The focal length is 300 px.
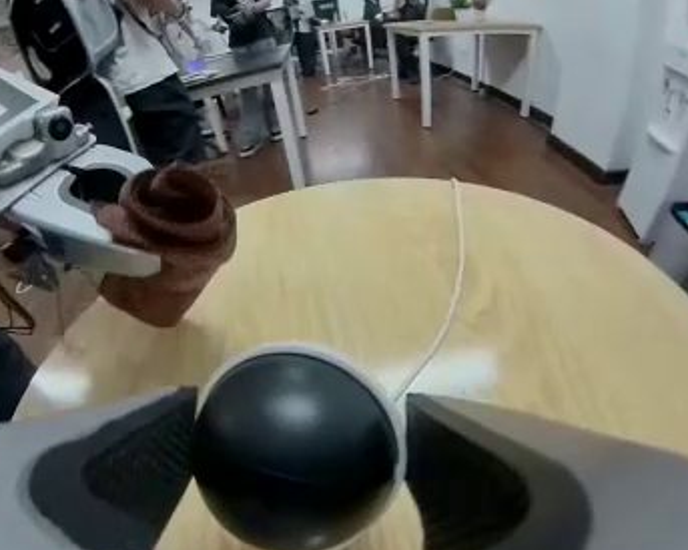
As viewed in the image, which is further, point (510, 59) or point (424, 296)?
point (510, 59)

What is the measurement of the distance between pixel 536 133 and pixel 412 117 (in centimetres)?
93.2

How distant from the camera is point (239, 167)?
210.1 centimetres

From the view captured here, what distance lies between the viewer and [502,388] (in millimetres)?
186

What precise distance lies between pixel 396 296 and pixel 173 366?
7.48 inches

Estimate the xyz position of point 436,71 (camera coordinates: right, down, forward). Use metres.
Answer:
(1.160, -2.347, 3.107)

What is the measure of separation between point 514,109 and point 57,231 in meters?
2.860

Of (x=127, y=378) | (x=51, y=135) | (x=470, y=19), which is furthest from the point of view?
(x=470, y=19)

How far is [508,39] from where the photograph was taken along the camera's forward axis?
6.219 feet

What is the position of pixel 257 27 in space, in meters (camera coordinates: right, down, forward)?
(-0.529, -1.651, 1.583)

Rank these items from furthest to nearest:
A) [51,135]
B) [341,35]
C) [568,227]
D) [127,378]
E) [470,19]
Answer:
[341,35] → [470,19] → [568,227] → [127,378] → [51,135]

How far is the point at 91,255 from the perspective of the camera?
0.140 meters

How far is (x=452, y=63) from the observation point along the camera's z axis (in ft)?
9.334

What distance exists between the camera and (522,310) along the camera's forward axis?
22.1 centimetres

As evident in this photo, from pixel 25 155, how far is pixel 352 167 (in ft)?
5.915

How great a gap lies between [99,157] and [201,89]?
46.64 inches

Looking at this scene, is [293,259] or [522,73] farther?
[522,73]

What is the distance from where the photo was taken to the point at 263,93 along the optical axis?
6.724ft

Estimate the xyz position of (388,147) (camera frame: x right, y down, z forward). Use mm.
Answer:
(311, -842, 1931)

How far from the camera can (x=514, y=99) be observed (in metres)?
2.127

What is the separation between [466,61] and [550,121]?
133.4 centimetres

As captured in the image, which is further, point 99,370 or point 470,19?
point 470,19

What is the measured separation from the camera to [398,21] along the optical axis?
248.8cm
